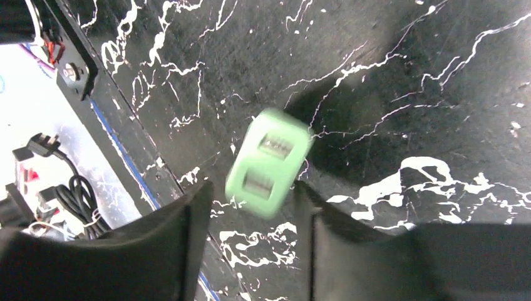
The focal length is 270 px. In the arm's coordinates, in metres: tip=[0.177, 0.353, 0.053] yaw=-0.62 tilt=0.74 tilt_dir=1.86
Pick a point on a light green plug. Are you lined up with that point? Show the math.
Light green plug: pixel (269, 162)
Where the gripper would land if it went straight down: (286, 160)
Offset right in the image ≈ 0.015 m, ignoring height (the point only appears left of the landing spot because of the viewpoint)
Offset up in the image ≈ 0.020 m
Image right, in the arm's axes = (cos(yaw), sin(yaw)) = (cos(-0.62), sin(-0.62)) = (0.814, -0.581)
Image up, in the arm's axes = (-sin(yaw), cos(yaw)) = (0.581, 0.814)
Move = offset right × image right + offset up × image up = 0.015 × (0.814, -0.581) + 0.020 × (0.581, 0.814) = (0.024, 0.008) m
New position = tip + move = (0.177, 0.353) + (0.024, 0.008) = (0.201, 0.361) m
Distance to move = √(0.024² + 0.008²) = 0.025 m
Lined up (within 0.02 m)? 0.025 ≥ 0.02, so no
